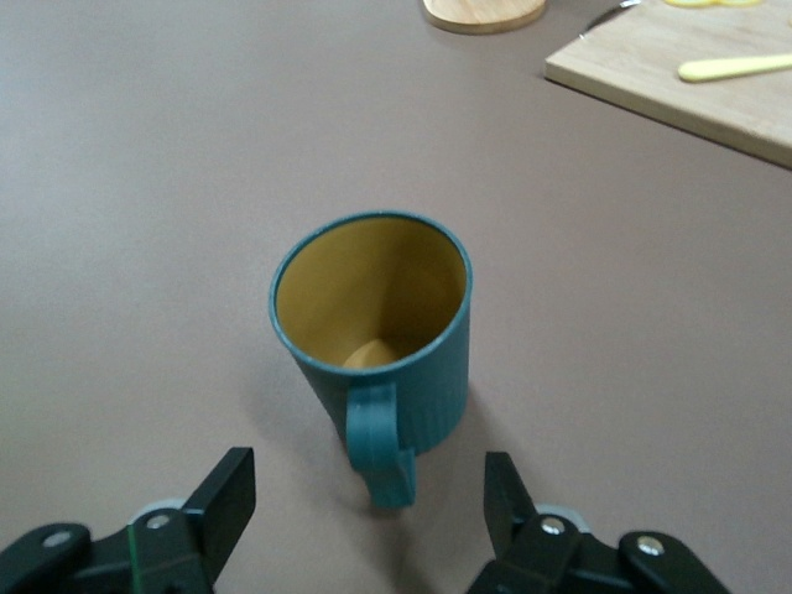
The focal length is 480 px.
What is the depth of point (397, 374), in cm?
16.6
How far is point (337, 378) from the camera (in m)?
0.168
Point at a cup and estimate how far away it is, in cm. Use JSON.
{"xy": [378, 339], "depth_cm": 28.0}
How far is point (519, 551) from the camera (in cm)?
9.8
